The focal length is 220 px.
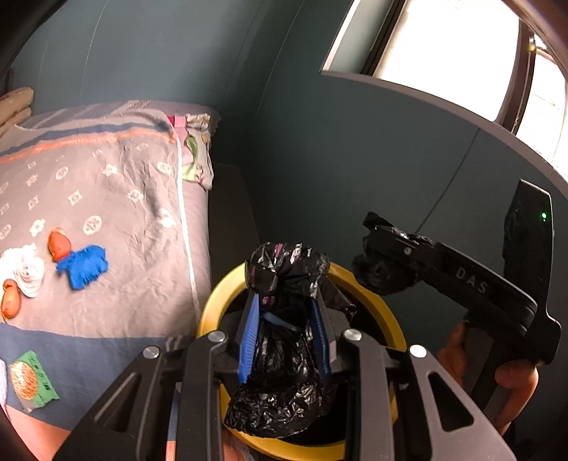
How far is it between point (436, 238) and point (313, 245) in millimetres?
401

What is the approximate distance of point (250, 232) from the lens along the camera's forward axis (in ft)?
3.792

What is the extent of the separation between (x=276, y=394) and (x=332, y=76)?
84.7cm

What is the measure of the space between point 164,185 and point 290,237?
512 millimetres

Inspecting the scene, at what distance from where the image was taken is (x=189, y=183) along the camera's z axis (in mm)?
488

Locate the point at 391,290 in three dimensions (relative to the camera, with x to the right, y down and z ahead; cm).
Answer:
(9.0, 4.2, 16.4)

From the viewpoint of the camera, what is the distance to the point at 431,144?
12.22 inches

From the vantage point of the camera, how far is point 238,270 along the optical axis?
252 millimetres

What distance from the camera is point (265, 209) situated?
1.097 metres

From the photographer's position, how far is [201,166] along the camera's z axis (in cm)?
56.9

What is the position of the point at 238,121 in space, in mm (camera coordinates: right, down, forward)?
(-344, -896, 1440)

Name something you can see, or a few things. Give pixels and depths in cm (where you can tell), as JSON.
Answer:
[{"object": "teal wall", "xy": [318, 142], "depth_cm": 67.4}, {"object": "blue scrap", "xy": [85, 265]}, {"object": "yellow-rimmed bin", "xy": [213, 304], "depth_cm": 20.9}, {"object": "crumpled black trash bag", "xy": [284, 341], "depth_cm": 10.9}, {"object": "green packet", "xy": [31, 383]}, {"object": "bed", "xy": [107, 198], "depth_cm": 34.2}]

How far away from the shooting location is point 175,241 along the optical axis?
332 millimetres

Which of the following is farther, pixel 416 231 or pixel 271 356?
pixel 416 231

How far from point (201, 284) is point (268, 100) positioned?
132.6cm

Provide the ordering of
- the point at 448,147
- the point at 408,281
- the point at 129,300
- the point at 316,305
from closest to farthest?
the point at 316,305, the point at 408,281, the point at 129,300, the point at 448,147

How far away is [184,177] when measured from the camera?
47.9 cm

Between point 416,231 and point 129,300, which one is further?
point 416,231
